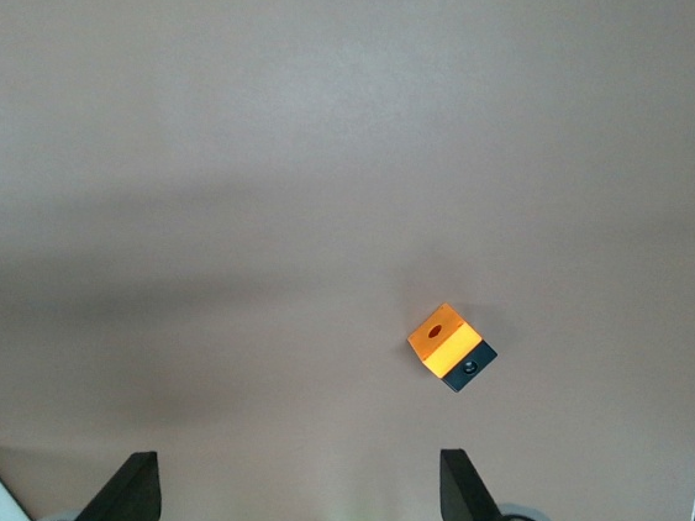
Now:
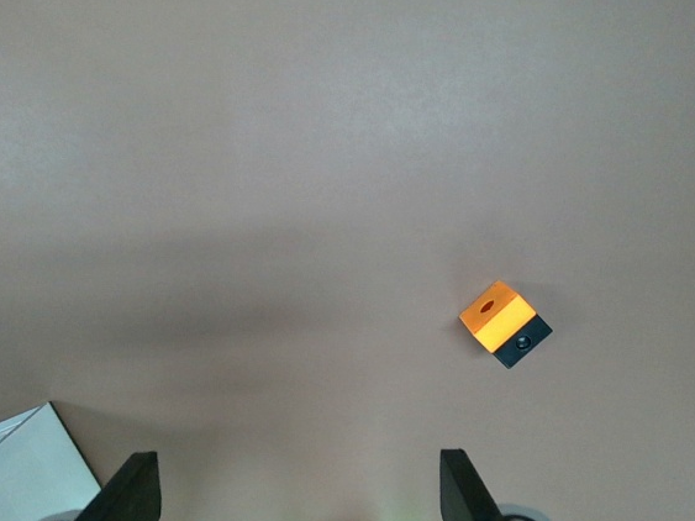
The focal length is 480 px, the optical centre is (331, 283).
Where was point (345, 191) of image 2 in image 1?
[290, 219]
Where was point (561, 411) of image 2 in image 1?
[505, 424]
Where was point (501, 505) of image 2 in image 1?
on the gripper
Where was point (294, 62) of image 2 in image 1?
[234, 85]
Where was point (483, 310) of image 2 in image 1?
[431, 335]
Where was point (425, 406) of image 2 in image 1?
[376, 427]
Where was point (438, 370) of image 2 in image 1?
[388, 392]
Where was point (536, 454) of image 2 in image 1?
[482, 465]
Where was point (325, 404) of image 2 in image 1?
[276, 430]
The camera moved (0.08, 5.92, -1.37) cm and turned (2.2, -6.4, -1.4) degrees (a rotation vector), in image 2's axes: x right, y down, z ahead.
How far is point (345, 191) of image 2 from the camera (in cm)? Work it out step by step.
In image 1: (290, 219)
Lens distortion: small
Corrected for the turn = (290, 219) rotated by (-2.2, 6.4, 1.4) degrees = (345, 238)
Parallax in y = 238 - 191 = 47 px
Pixels from centre = 238 - 283 = -45 px
Depth = (focal length * move down - pixels from centre * move ahead) / parallax = (480 * 5.92 - (-45) * (-1.37)) / 47 = (2841.6 - 61.65) / 47 = 2779.95 / 47 = 59.1 cm
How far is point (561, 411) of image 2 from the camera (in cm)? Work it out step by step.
In image 1: (505, 424)
Lens distortion: small
Corrected for the turn = (505, 424) rotated by (-2.2, 6.4, 1.4) degrees = (567, 457)
Parallax in y = 457 - 411 = 46 px
Pixels from centre = 457 - 283 = 174 px
Depth = (focal length * move down - pixels from centre * move ahead) / parallax = (480 * 5.92 - 174 * (-1.37)) / 46 = (2841.6 - (-238.38)) / 46 = 3079.98 / 46 = 67.0 cm
